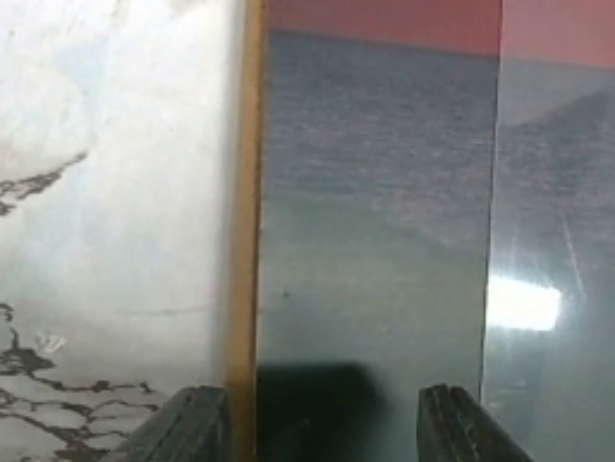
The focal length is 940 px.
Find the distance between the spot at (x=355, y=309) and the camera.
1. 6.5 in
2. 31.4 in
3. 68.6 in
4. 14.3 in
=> 1
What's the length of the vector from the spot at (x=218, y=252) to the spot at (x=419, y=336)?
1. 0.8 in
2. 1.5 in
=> 2
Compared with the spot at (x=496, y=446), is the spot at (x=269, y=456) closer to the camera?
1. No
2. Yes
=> 1
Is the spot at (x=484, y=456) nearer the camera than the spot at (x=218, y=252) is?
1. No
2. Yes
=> 2
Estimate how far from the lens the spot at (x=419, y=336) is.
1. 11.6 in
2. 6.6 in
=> 2
